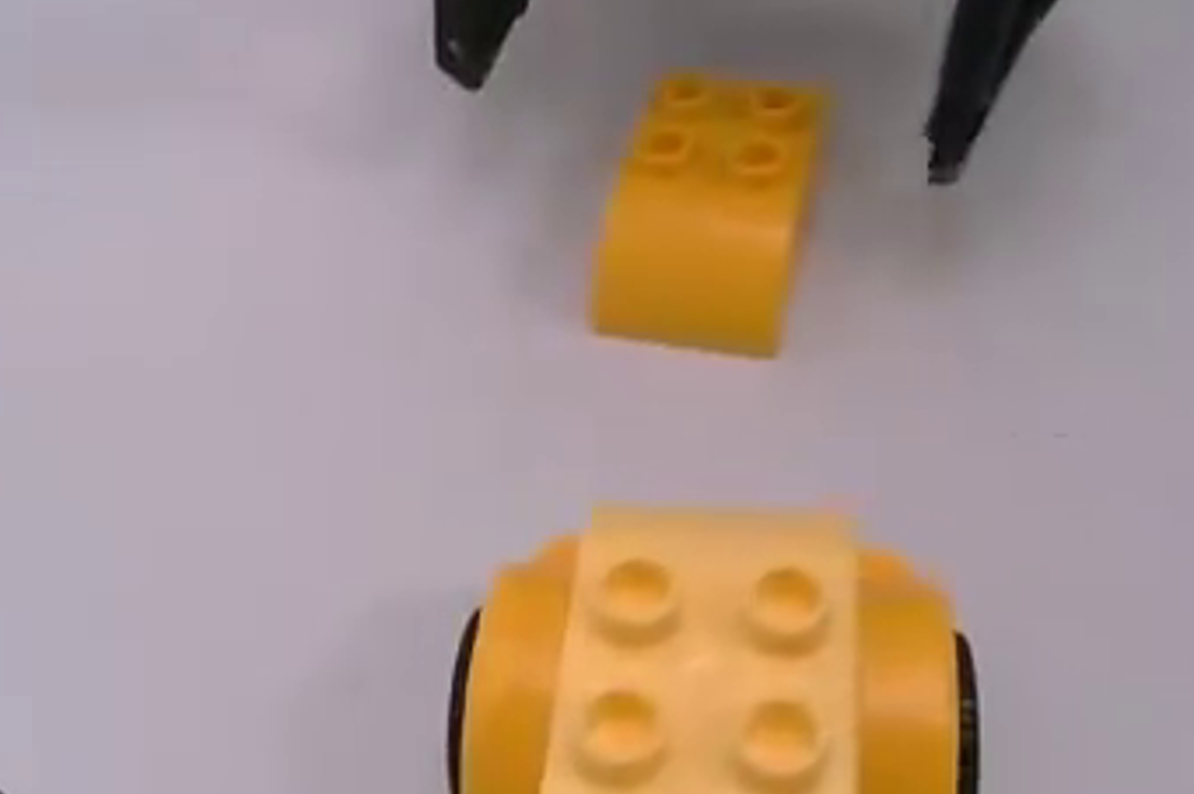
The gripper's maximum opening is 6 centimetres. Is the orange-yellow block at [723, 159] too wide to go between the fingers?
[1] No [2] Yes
1
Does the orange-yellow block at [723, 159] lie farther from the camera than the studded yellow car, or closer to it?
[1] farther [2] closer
1
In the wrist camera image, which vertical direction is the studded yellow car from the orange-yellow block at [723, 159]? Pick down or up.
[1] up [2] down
2
